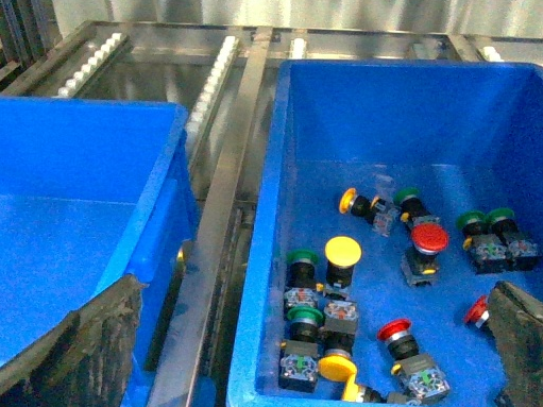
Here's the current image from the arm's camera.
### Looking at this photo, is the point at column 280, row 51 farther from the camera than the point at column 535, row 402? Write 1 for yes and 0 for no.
1

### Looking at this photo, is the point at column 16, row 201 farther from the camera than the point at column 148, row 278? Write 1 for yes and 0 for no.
1

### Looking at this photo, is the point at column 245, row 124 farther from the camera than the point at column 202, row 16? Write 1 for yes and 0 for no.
0

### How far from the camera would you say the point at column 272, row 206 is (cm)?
36.9cm

